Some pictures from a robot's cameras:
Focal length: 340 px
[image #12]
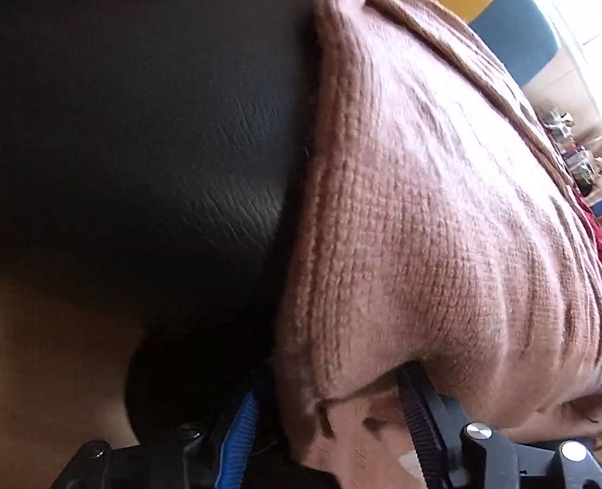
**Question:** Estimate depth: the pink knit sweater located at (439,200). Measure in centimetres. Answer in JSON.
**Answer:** {"answer_cm": 9.5}

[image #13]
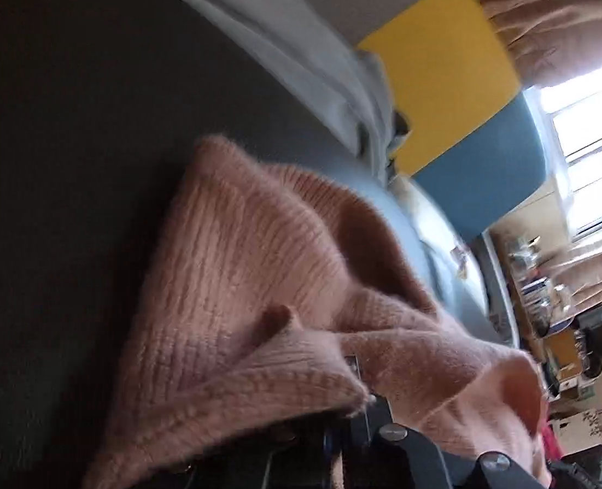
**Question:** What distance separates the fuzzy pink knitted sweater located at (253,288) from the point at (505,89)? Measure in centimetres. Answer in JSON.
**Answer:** {"answer_cm": 93.9}

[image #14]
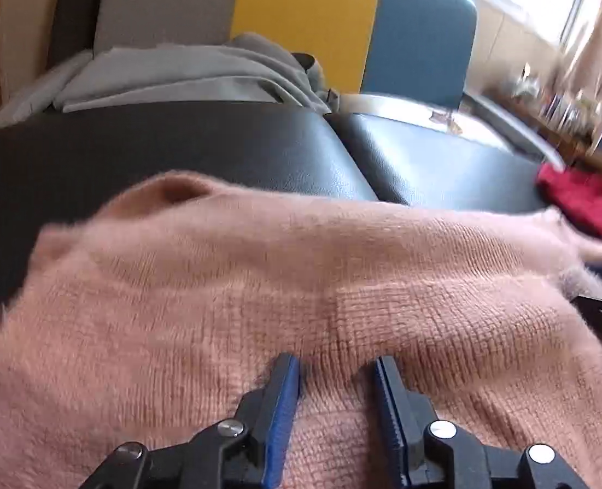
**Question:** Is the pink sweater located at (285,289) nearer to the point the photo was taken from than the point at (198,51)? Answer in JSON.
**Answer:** {"answer": true}

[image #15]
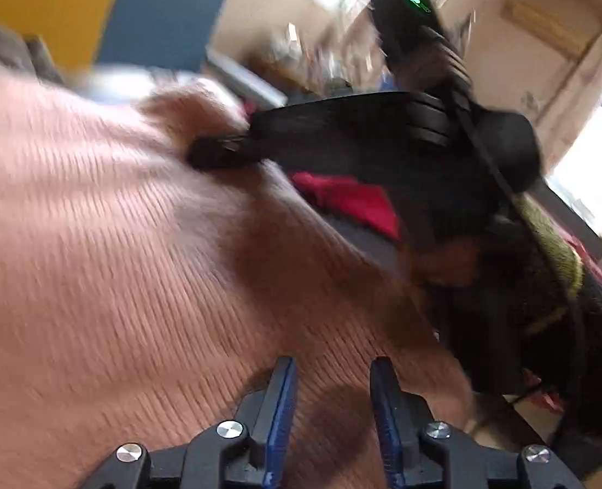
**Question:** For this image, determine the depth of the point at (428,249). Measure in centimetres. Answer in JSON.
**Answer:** {"answer_cm": 14.7}

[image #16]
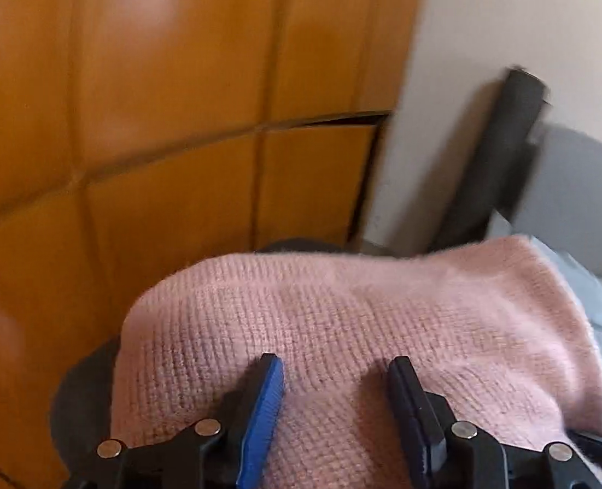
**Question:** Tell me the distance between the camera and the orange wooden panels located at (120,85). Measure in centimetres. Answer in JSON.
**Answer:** {"answer_cm": 36.1}

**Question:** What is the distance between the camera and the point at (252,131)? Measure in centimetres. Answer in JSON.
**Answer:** {"answer_cm": 58.0}

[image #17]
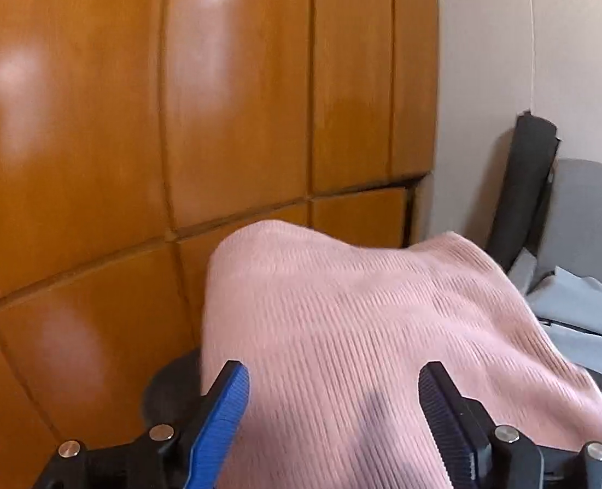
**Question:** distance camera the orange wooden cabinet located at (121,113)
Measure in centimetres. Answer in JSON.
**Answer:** {"answer_cm": 47.3}

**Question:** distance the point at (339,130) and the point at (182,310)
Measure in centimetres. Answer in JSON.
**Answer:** {"answer_cm": 57.7}

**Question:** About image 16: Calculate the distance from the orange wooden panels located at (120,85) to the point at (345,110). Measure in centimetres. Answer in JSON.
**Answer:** {"answer_cm": 52.5}

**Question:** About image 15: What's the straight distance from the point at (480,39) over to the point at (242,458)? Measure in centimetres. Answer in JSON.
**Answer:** {"answer_cm": 351.0}

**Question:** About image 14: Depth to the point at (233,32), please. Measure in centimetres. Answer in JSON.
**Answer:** {"answer_cm": 73.1}

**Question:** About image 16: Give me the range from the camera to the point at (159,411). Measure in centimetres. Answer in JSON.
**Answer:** {"answer_cm": 9.4}

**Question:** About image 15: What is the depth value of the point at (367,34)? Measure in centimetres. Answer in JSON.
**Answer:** {"answer_cm": 147.5}

